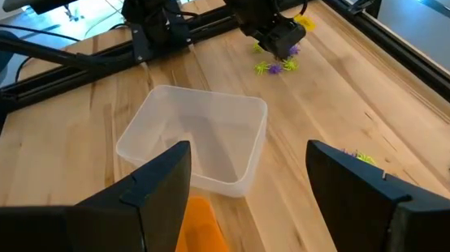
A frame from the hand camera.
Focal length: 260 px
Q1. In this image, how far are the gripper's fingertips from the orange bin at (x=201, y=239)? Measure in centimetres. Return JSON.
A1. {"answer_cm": 26.1}

